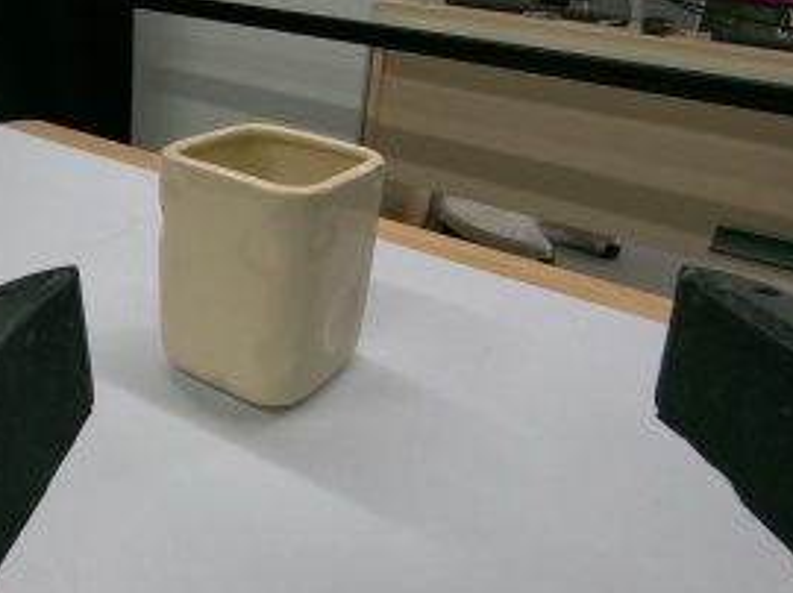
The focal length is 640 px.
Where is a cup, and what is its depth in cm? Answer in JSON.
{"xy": [268, 259], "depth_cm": 24.7}
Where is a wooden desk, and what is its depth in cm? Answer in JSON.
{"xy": [641, 121], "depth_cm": 125.1}
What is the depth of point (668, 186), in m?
1.27
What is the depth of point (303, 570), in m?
0.21
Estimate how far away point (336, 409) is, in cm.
29.0
